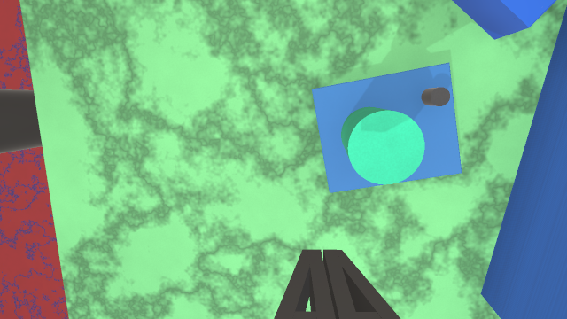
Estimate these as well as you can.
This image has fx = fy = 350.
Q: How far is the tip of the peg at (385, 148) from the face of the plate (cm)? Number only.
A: 6.0
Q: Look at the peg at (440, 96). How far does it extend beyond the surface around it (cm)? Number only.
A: 1.8
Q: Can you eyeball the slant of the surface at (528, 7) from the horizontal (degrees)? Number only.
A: 0
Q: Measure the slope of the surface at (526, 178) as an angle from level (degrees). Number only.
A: 90
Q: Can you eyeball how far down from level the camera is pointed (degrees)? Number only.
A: 78
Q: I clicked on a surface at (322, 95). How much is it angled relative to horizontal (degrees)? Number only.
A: 0
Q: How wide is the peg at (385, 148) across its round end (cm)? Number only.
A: 3.2
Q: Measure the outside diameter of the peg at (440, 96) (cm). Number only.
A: 1.0
